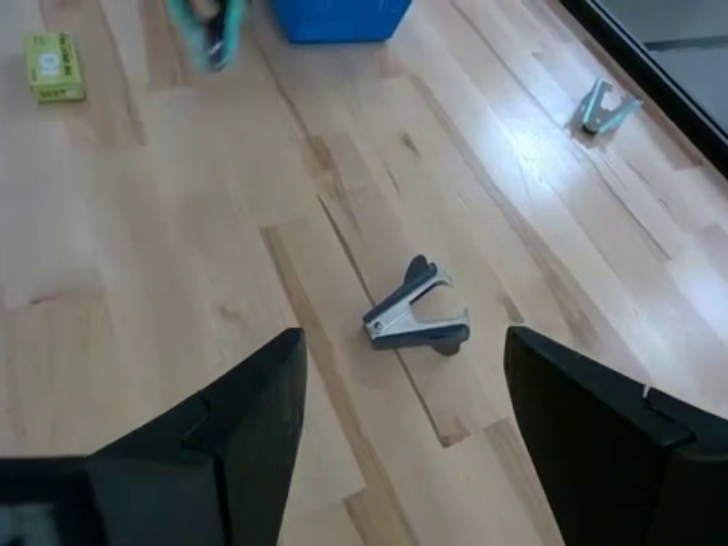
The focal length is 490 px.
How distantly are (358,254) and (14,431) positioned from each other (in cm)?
19.1

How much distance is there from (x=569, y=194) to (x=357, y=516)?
27.6 cm

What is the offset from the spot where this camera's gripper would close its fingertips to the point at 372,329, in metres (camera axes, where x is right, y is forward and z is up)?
(-0.007, 0.155, -0.012)

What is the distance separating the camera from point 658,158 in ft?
1.387

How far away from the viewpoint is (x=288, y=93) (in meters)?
0.362

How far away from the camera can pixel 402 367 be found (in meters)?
0.270

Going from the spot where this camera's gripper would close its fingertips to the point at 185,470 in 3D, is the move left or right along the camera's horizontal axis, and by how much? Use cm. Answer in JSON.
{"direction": "left", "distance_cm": 3.1}

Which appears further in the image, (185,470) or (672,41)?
(672,41)

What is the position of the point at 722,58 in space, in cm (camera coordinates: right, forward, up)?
(173.3, 233.5, 103.7)

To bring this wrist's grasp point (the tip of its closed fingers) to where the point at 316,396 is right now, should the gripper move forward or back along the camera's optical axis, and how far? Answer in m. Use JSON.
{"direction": "forward", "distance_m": 0.143}

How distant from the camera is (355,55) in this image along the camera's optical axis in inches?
15.84

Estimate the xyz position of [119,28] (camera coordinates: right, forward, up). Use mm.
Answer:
(-178, 357, 178)

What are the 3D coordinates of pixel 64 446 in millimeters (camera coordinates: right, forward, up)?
(-131, 215, -76)

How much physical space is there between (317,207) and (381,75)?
150 millimetres

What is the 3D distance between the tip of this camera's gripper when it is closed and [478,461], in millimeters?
171

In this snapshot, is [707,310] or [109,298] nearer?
[109,298]

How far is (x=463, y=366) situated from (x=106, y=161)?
242 millimetres

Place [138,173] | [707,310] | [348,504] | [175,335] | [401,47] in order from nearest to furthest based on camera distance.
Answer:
1. [348,504]
2. [175,335]
3. [138,173]
4. [707,310]
5. [401,47]

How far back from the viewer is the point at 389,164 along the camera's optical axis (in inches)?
13.66

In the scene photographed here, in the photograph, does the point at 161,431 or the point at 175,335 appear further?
the point at 175,335

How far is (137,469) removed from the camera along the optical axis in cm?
4.1

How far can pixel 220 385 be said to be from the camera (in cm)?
7.7

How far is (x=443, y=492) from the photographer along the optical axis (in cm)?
24.1

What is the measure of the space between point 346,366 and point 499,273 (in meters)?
0.122

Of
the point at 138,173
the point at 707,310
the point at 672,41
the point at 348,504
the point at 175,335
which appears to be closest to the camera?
the point at 348,504

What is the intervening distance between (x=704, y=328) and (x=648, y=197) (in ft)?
0.375

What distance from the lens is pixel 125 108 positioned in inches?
12.61
